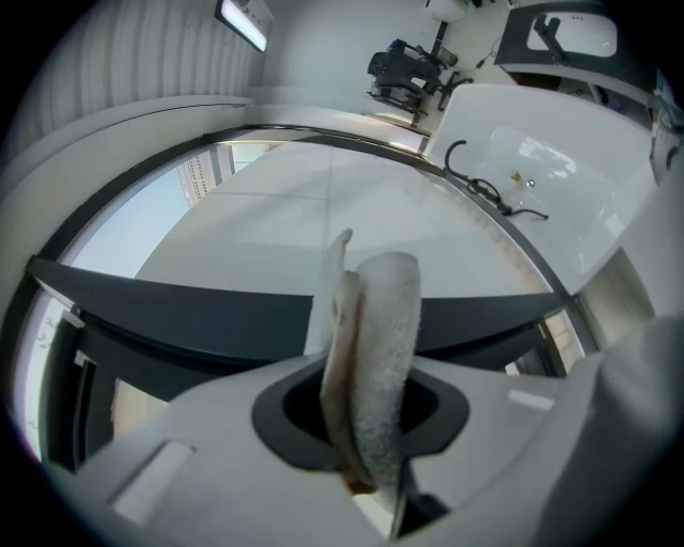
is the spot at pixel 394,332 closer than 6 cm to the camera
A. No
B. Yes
A.
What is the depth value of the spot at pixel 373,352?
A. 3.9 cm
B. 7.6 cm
B.
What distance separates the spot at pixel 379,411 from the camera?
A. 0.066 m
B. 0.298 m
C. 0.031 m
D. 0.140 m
A.
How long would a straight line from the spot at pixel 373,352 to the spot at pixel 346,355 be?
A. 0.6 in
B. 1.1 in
A.
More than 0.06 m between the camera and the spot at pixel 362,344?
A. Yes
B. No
A.
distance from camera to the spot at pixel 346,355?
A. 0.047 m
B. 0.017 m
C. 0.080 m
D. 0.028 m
C.
